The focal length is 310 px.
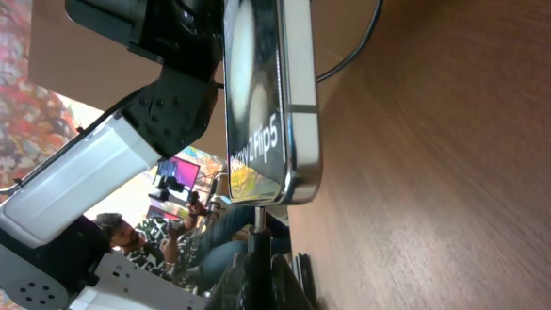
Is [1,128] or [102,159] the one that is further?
[1,128]

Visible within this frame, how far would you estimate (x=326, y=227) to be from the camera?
603 millimetres

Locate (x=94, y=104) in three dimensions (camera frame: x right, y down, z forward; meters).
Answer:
(-0.470, -0.132, 0.776)

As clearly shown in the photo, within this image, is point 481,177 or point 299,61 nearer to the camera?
point 299,61

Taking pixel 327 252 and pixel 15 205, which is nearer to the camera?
pixel 15 205

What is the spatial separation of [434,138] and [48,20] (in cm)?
84.2

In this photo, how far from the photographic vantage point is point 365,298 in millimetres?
428

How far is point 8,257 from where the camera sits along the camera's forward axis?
0.948 feet

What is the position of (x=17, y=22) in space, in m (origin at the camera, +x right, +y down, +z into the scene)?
(-1.437, -0.740, 1.641)

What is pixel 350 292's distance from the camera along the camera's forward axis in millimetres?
460

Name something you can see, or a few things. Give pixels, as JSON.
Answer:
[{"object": "charger", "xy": [259, 220]}]

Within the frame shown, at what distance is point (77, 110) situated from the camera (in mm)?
1715

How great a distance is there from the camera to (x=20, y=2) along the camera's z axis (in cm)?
161.4

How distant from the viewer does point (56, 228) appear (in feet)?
0.97

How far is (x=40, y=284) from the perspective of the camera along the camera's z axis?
30.5cm

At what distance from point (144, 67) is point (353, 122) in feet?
1.69

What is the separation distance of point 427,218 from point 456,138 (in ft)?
0.34

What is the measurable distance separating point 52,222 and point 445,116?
1.553ft
